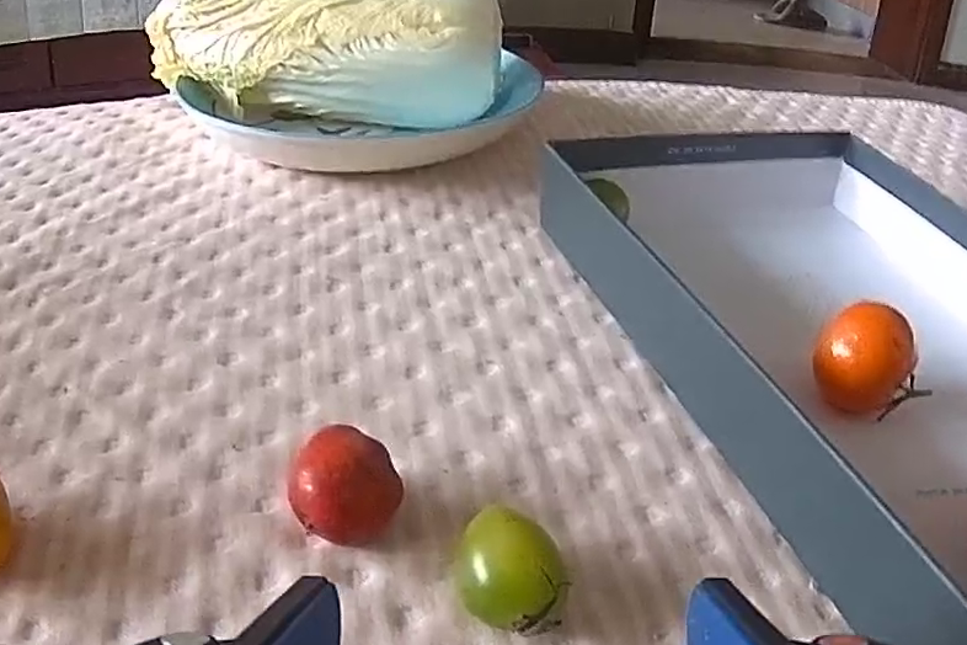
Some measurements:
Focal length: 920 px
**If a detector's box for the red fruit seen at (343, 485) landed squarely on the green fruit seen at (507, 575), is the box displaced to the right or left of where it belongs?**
Right

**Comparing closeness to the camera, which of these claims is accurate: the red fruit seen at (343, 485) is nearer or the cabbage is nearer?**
The red fruit is nearer

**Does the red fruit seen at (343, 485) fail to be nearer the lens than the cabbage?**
No

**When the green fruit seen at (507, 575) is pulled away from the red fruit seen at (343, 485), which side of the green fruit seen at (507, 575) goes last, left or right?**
Left

